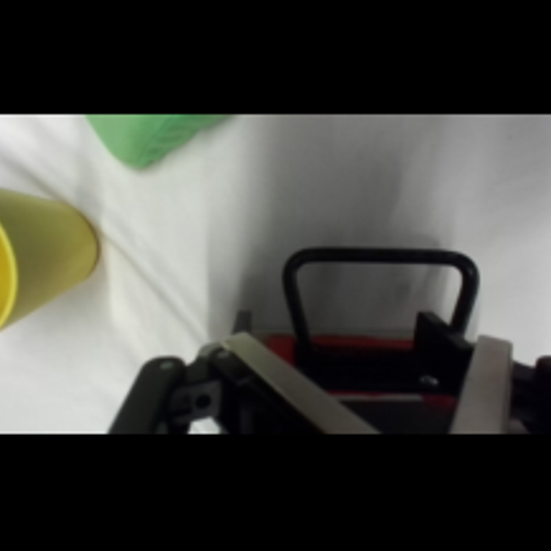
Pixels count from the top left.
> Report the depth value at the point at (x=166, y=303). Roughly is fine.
about 22 centimetres
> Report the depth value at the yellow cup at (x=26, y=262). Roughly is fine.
about 14 centimetres
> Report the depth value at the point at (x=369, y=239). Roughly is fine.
about 21 centimetres
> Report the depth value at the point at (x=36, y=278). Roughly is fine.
about 15 centimetres
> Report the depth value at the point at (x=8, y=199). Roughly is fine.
about 14 centimetres
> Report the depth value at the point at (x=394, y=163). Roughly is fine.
about 20 centimetres
